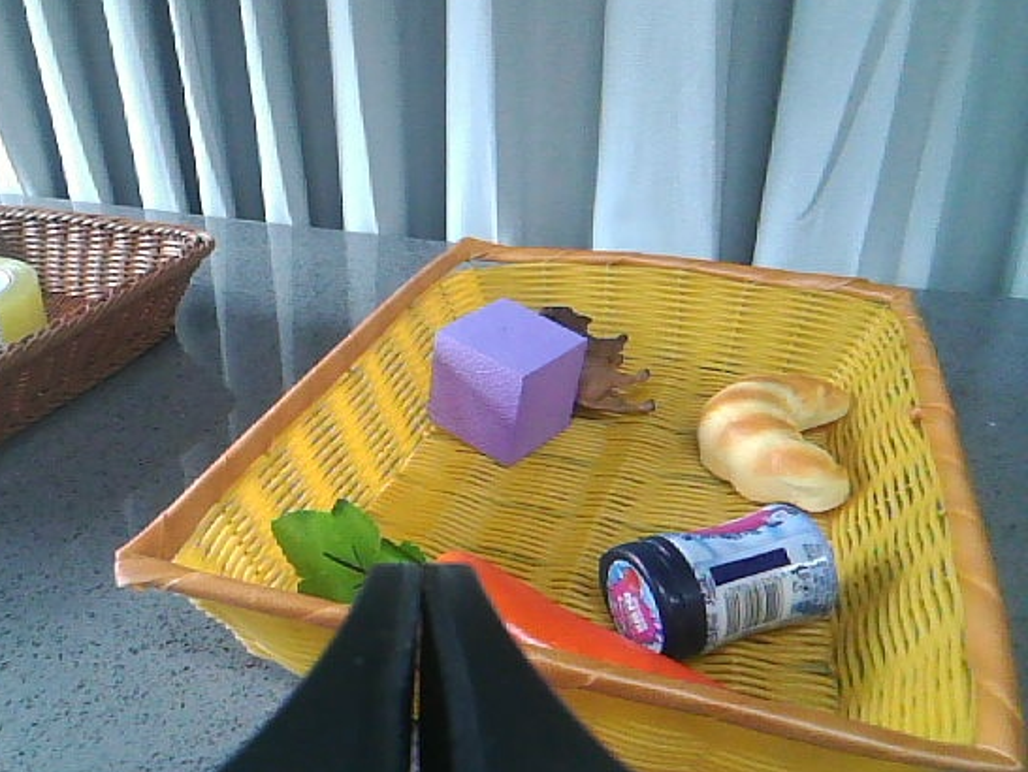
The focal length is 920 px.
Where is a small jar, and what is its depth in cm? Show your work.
Position in the image: (691, 592)
Opposite edges: (611, 612), (832, 552)
Size in pixels = √((832 - 611)² + (612 - 552)²) = 229 px
Actual size ≈ 8.9 cm
Depth = focal length · actual size / size in pixels = 920 · 8.9 / 229 = 35.8 cm
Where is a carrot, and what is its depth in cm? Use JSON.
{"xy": [535, 620], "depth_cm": 33.6}
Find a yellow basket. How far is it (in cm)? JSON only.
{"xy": [870, 699], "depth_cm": 33.3}
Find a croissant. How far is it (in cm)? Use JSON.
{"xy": [754, 447], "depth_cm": 45.5}
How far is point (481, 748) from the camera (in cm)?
7.3
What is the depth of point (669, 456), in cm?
50.8
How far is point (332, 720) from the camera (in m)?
0.077
